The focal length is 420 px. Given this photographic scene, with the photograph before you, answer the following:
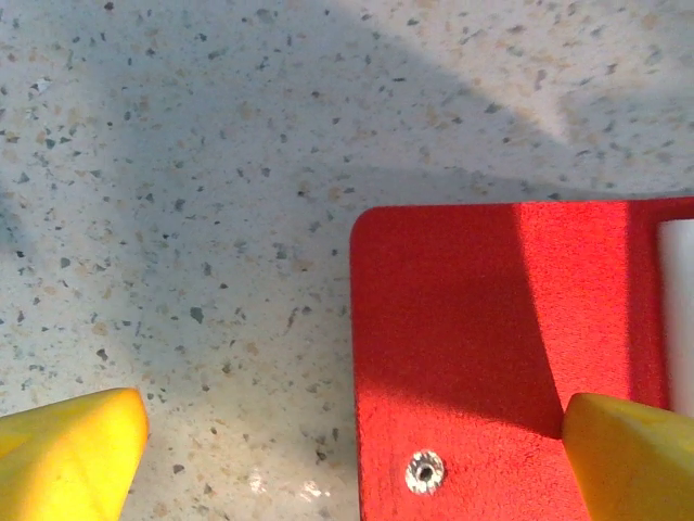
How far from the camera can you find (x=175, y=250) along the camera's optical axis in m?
0.11

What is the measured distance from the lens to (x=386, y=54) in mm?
106

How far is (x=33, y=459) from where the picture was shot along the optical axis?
6.3 centimetres

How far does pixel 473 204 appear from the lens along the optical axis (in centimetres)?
10.4

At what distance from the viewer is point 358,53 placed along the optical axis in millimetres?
107

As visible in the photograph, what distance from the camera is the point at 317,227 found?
0.11 metres

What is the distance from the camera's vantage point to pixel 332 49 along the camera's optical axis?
0.11 meters

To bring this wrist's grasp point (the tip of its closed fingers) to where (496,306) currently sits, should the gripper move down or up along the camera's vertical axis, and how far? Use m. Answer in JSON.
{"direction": "up", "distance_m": 0.023}

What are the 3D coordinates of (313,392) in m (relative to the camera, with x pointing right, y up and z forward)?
(-0.008, -0.033, 0.106)

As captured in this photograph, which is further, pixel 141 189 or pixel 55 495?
pixel 141 189

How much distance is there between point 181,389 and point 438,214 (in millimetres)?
78

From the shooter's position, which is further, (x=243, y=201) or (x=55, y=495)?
(x=243, y=201)

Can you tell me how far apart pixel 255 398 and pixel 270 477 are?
0.02 metres

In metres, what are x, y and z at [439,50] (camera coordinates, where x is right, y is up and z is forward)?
(0.023, 0.053, 0.106)

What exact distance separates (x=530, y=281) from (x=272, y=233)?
63mm

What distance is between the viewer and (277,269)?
107mm

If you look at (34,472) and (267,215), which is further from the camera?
(267,215)

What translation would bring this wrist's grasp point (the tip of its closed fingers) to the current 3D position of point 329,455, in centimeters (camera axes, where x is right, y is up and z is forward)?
(-0.6, -1.5, 1.2)

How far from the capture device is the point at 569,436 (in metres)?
0.09

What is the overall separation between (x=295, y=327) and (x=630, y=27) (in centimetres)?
11.1

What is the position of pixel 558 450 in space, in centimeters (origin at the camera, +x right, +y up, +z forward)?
(4.8, -4.3, 9.5)

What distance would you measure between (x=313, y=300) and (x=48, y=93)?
0.299 ft

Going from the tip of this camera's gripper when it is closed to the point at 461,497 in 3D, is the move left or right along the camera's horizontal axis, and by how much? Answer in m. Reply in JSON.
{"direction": "right", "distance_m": 0.025}

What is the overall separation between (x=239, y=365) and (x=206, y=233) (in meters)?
0.04

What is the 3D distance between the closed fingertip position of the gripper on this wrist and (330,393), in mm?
14
